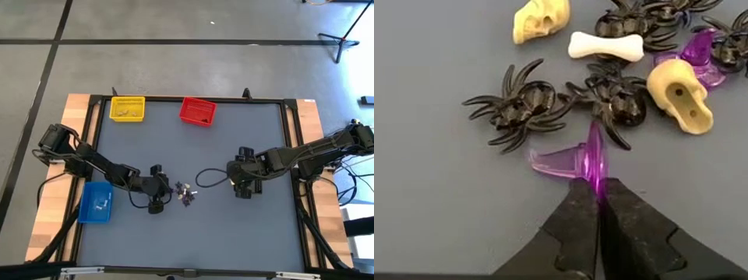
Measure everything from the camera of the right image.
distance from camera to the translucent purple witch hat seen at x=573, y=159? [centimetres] That's 11.6 centimetres.
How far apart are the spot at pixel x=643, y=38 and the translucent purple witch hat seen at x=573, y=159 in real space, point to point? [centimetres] The distance is about 5.1 centimetres.
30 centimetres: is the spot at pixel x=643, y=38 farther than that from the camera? No
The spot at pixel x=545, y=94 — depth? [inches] I'd say 4.8 inches.
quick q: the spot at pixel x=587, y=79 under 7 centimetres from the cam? No
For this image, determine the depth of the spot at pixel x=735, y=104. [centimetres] I'd say 12.6 centimetres.
